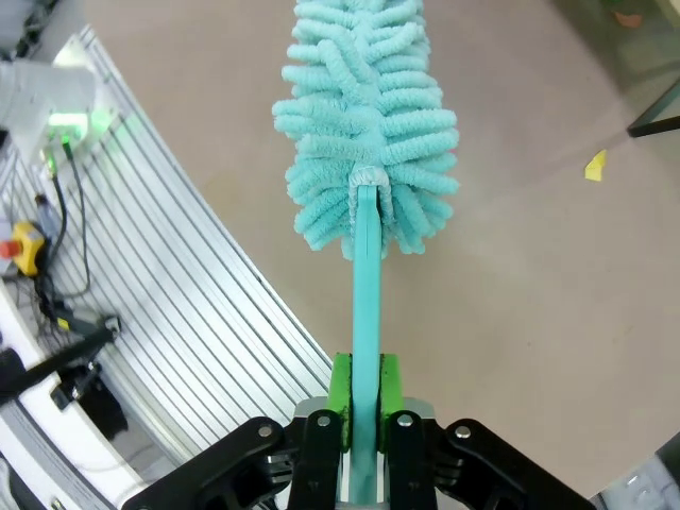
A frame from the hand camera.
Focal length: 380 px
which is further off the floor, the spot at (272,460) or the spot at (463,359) spot at (272,460)
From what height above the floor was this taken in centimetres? 35.7
